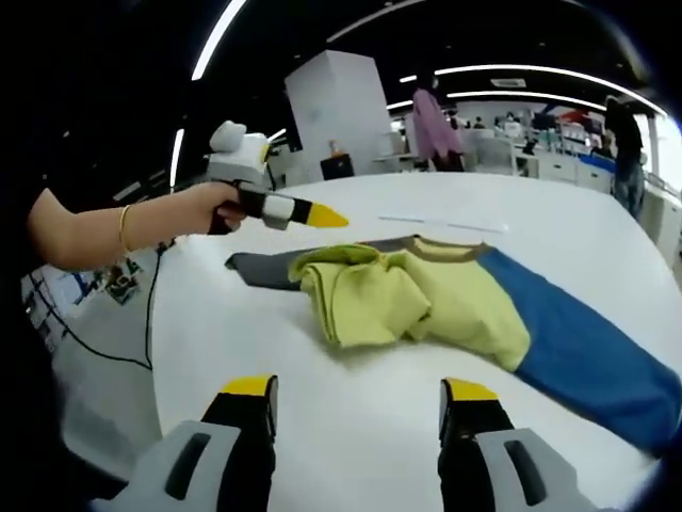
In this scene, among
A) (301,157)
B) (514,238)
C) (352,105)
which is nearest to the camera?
(514,238)

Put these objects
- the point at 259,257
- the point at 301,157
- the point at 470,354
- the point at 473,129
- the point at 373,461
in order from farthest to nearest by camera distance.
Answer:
the point at 301,157, the point at 473,129, the point at 259,257, the point at 470,354, the point at 373,461

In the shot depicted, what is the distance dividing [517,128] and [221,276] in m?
6.204

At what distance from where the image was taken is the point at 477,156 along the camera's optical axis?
1.692 meters

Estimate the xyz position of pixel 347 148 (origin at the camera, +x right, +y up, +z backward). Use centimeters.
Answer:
(-6.3, 162.3, -258.4)

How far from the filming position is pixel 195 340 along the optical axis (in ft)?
0.938

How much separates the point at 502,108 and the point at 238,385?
6534 millimetres

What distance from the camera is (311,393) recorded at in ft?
0.589

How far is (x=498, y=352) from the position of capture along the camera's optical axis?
155 mm

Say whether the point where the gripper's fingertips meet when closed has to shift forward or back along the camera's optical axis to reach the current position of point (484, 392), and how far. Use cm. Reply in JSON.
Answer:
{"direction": "back", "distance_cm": 4.9}

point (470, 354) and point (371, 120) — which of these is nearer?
point (470, 354)

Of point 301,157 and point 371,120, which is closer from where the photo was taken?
point 371,120

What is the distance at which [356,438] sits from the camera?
0.445 ft

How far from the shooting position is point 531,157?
133.1 cm

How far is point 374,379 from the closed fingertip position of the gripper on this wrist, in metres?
0.062

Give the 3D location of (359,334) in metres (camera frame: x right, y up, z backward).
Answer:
(0.006, -0.053, -0.198)

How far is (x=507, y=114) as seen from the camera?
3476mm

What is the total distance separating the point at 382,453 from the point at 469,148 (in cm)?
229.8

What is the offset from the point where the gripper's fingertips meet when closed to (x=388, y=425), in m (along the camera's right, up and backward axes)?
(0.015, -0.056, -0.012)

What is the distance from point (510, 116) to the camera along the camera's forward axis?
344.0cm

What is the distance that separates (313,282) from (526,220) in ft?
1.368

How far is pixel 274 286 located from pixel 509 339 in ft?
1.113

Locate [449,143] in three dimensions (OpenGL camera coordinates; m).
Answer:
(0.744, 1.018, -1.419)

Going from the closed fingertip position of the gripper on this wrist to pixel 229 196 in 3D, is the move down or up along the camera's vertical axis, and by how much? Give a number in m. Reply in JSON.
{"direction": "up", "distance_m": 0.143}

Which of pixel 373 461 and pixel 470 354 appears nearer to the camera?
pixel 373 461

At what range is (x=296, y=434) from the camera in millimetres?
146

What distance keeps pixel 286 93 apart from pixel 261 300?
12.722ft
